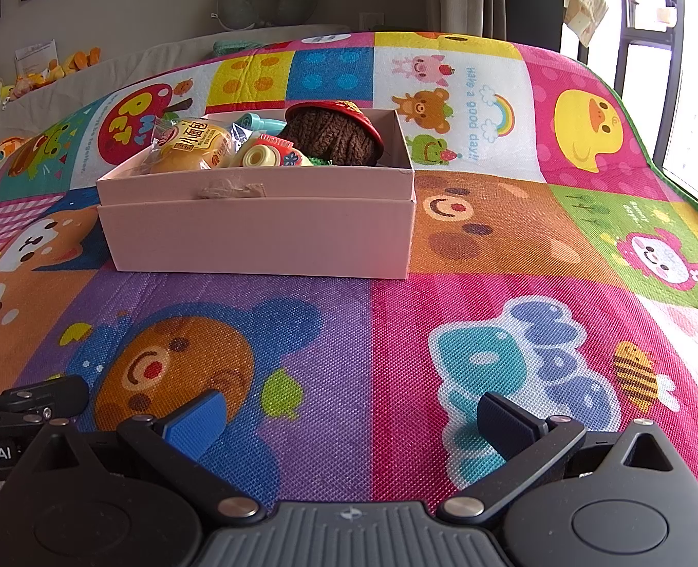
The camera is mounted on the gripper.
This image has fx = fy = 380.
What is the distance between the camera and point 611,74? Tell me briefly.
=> Point 611,74 sits about 211.3 centimetres away.
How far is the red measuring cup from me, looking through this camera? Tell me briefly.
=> The camera can't see the red measuring cup from here.
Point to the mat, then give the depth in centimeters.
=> 449,317, 19.6 centimetres
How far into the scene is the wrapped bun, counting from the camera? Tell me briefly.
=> The camera is 22.5 centimetres from the wrapped bun.
